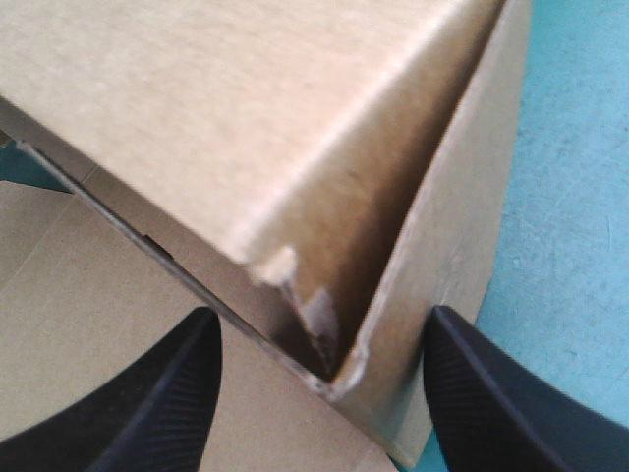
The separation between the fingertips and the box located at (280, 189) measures 6.1 cm.
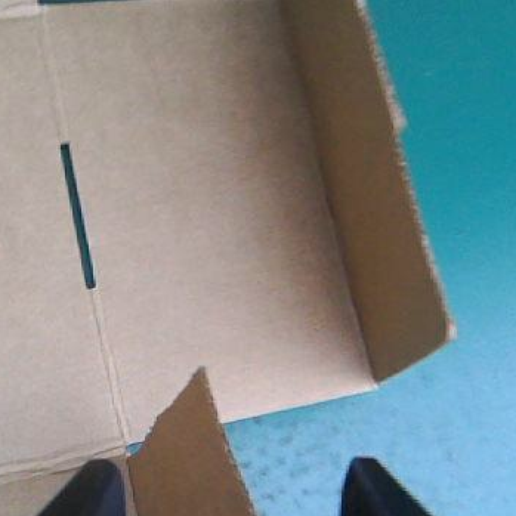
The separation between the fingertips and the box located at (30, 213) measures 18.6 cm.
